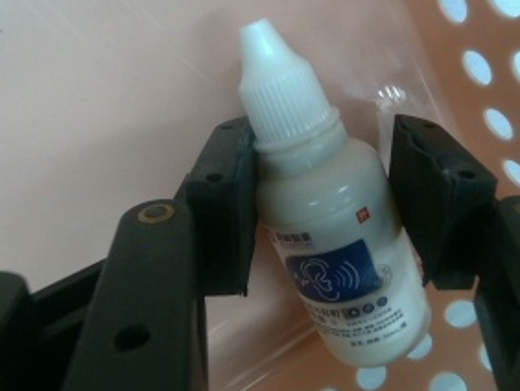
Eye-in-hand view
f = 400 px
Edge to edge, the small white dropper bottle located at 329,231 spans three centimetres.
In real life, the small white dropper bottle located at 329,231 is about nine centimetres long.
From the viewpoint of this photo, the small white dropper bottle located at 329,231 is nine centimetres away.
